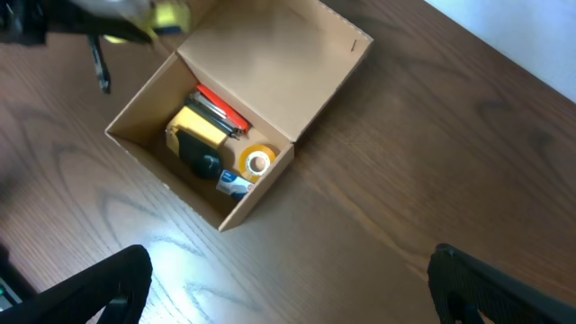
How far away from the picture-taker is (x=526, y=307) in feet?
0.189

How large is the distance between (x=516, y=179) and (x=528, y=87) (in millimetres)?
145

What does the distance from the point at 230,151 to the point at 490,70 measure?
42.2 cm

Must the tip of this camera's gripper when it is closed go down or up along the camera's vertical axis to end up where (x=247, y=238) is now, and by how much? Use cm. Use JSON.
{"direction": "down", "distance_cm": 8.0}

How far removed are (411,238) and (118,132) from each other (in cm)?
42.4

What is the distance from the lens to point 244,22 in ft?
1.194

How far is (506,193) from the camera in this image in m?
0.421

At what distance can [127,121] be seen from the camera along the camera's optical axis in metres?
0.373

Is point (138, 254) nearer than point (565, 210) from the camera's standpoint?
Yes

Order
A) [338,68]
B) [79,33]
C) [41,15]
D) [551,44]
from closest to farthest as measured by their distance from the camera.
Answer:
1. [41,15]
2. [79,33]
3. [338,68]
4. [551,44]

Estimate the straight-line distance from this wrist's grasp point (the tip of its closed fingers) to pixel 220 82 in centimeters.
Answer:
30.3

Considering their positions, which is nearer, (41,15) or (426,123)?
(41,15)

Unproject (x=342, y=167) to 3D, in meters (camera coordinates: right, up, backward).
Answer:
(0.085, -0.011, -0.437)

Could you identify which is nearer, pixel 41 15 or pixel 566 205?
pixel 41 15

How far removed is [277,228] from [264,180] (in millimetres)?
107

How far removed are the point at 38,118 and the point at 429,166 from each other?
2.039 ft

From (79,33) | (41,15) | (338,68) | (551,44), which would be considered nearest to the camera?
(41,15)

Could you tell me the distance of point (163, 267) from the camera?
425 millimetres

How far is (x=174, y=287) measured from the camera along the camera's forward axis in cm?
42.0

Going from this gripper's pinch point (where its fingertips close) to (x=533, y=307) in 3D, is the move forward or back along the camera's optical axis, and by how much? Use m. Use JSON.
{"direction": "back", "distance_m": 0.038}

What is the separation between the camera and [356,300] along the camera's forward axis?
40.7 cm

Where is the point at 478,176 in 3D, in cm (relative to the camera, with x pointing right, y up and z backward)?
(28.4, -2.4, -42.7)

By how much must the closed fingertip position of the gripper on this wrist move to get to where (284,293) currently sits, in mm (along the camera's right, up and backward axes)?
(0, -154, -317)

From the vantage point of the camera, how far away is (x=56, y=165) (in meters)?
0.456

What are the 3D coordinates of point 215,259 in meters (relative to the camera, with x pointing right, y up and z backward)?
(-0.101, -0.144, -0.423)

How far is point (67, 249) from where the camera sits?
0.435m
